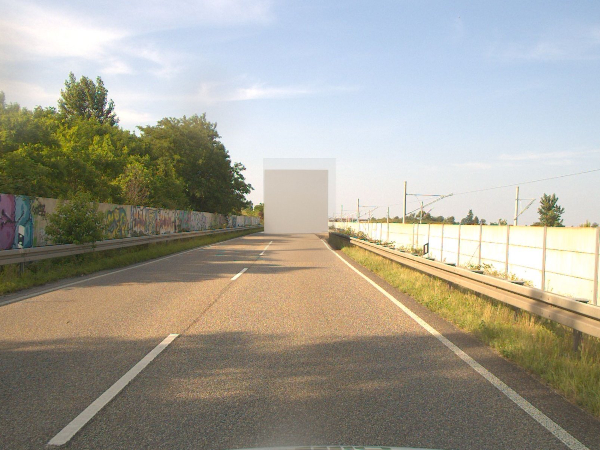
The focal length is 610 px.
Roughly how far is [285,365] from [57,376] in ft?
7.55

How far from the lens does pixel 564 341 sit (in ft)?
24.1

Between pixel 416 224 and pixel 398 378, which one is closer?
pixel 398 378

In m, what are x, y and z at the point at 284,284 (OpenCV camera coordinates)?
(-0.37, 1.39, 14.95)

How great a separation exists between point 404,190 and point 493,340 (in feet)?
200

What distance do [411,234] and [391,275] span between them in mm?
45236

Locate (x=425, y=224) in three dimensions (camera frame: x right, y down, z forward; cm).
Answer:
(1149, -4, 5545)

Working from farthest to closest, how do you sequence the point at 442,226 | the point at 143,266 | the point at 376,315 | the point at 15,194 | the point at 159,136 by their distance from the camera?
the point at 159,136 > the point at 442,226 > the point at 143,266 > the point at 15,194 > the point at 376,315

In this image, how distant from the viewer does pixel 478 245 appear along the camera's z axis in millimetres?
38926

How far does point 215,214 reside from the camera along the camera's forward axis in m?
64.5

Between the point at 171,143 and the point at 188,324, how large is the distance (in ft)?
168

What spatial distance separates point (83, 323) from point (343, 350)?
4083 millimetres

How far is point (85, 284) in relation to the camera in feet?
46.4

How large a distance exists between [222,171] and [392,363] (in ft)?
188

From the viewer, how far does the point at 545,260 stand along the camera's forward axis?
28.3m

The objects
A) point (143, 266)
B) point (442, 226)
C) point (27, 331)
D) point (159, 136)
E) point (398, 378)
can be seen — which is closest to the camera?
point (398, 378)

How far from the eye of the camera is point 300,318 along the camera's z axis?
379 inches

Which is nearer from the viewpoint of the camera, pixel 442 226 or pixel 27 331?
pixel 27 331

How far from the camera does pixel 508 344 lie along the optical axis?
714cm

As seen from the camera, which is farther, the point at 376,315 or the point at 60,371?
the point at 376,315

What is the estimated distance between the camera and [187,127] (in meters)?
59.9

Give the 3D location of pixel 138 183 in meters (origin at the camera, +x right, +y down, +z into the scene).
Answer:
(-9.63, -2.38, 36.30)

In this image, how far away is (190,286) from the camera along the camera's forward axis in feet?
46.3
